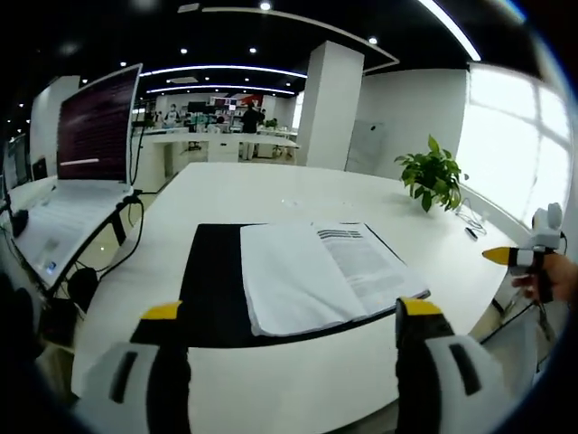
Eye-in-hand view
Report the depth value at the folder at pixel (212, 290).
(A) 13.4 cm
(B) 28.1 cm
(B) 28.1 cm
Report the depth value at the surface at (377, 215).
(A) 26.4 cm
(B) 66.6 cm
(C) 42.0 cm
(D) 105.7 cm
(B) 66.6 cm
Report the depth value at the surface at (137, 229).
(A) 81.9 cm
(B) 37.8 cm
(B) 37.8 cm
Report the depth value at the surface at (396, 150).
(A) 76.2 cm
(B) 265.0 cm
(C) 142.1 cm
(B) 265.0 cm
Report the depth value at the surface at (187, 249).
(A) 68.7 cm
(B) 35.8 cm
(B) 35.8 cm
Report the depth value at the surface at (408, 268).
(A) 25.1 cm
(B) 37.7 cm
(B) 37.7 cm
